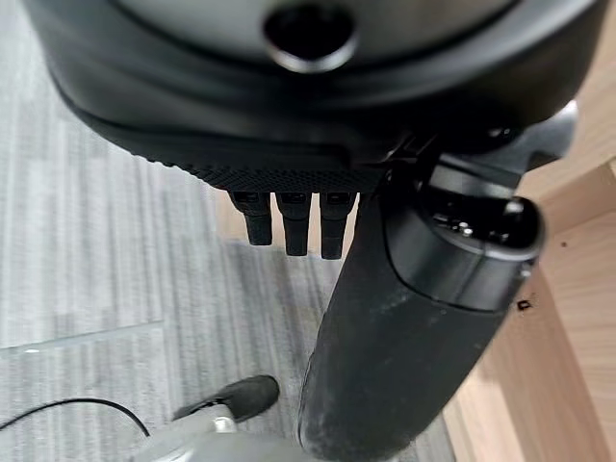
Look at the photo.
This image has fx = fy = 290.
point-to-point distance the spot at pixel x=521, y=415–the spot at pixel x=279, y=295 (cm) = 52.3
the spot at pixel x=521, y=415 observed depth (cm) = 55.7
the spot at pixel x=490, y=310 to the spot at pixel x=517, y=344 dist (cm) = 68.0
